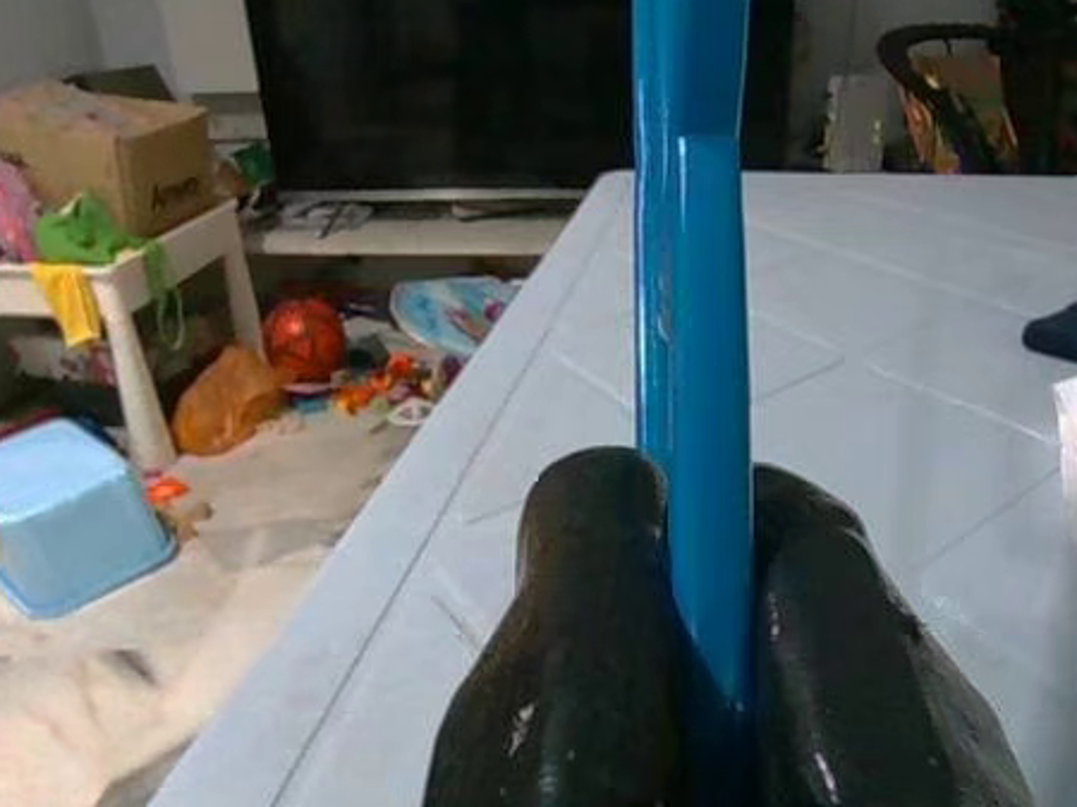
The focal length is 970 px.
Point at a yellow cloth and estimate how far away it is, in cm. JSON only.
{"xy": [65, 286], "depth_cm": 158.3}
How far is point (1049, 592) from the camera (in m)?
0.29
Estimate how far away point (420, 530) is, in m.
0.33
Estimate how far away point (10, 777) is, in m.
1.14
